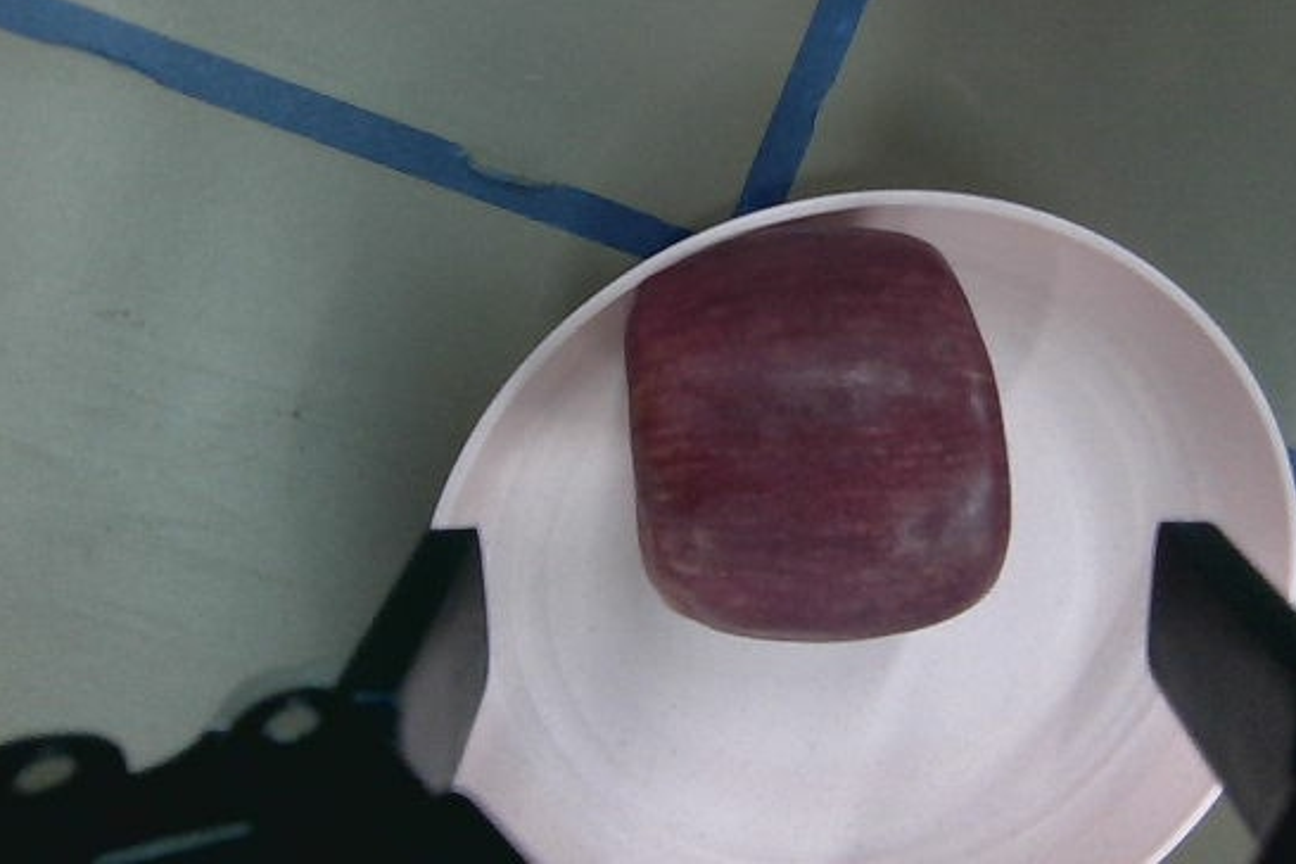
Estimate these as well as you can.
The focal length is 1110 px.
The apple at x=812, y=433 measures 60 millimetres across.
